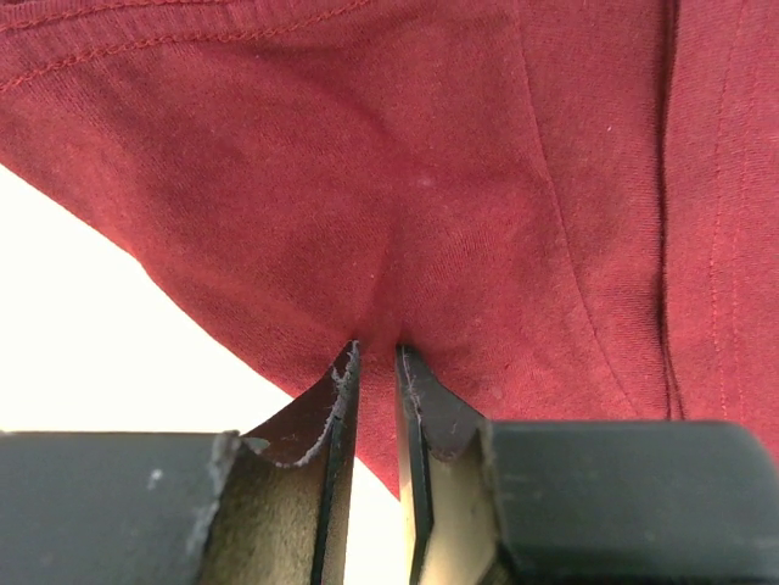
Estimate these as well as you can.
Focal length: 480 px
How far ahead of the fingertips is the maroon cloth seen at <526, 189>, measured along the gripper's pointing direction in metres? The approach depth from the fingertips to the maroon cloth seen at <526, 189> is about 0.014 meters.
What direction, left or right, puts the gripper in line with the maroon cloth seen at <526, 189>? Aligning the TCP with the maroon cloth seen at <526, 189> requires a shift to the right.
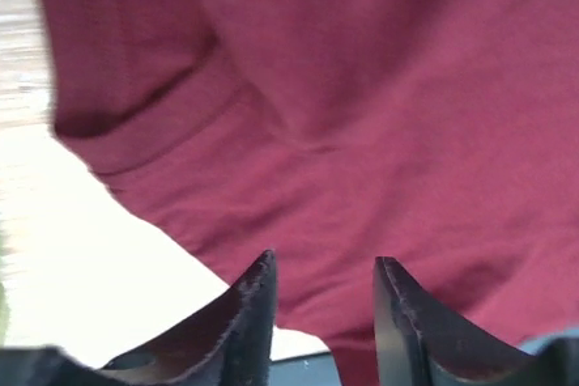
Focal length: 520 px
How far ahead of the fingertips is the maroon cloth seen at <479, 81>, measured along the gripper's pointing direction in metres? The approach depth from the fingertips to the maroon cloth seen at <479, 81> is about 0.085 meters.
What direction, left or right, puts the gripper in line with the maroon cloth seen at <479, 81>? Aligning the TCP with the maroon cloth seen at <479, 81> requires a shift to the right.
